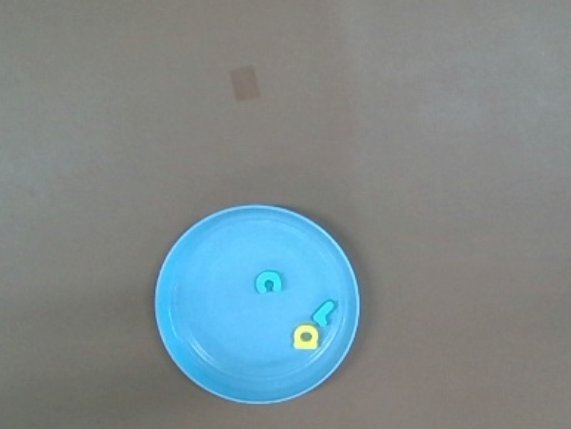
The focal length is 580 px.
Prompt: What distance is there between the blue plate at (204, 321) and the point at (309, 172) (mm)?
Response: 182 millimetres.

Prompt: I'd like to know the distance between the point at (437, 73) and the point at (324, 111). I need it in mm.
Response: 114 millimetres.

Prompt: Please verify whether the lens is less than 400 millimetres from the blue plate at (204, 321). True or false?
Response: False.

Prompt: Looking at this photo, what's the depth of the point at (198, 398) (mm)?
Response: 589 millimetres.

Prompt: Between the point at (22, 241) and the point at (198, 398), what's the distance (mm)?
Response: 235 millimetres.

